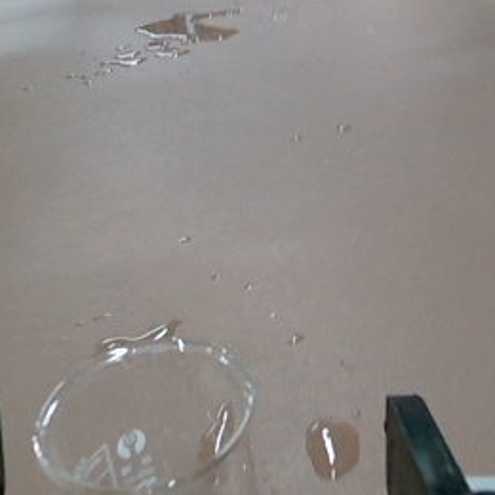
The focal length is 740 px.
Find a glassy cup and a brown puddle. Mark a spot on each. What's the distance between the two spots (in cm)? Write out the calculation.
Glassy cup: pixel (139, 440), depth ≈ 24.2 cm
Brown puddle: pixel (330, 436), depth ≈ 23.4 cm
Difference across the image ≈ 6.2 cm
Depth difference = 24.2 - 23.4 = 0.8 cm
Distance = sqrt(difference across the image^2 + depth difference^2) = sqrt(6.2^2 + 0.8^2) = 6.3 cm
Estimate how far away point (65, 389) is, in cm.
27.0
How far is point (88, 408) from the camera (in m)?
0.259
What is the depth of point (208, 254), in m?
0.348
